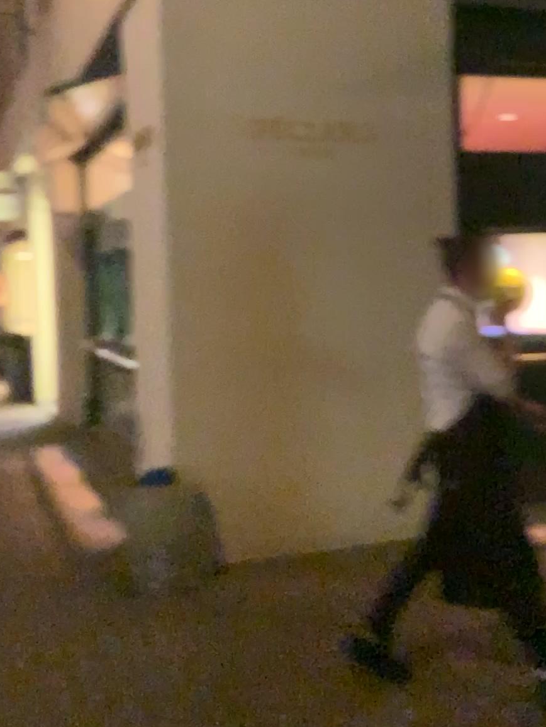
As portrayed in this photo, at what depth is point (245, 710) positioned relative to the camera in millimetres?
3637

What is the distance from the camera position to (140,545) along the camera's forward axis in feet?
15.8

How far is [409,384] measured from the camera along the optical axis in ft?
12.1

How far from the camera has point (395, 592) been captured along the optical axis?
3974mm

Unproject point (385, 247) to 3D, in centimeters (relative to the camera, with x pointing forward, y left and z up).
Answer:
(377, -42, 43)

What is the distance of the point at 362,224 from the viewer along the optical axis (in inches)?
152

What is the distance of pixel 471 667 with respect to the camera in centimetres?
396

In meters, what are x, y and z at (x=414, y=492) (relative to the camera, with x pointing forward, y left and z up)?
(3.78, -0.52, -0.47)

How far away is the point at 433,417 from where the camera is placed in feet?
11.8

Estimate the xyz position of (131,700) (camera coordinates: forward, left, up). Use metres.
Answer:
(3.74, 0.50, -1.19)

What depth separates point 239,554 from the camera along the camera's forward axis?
5.00m

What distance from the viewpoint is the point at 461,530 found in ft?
12.5
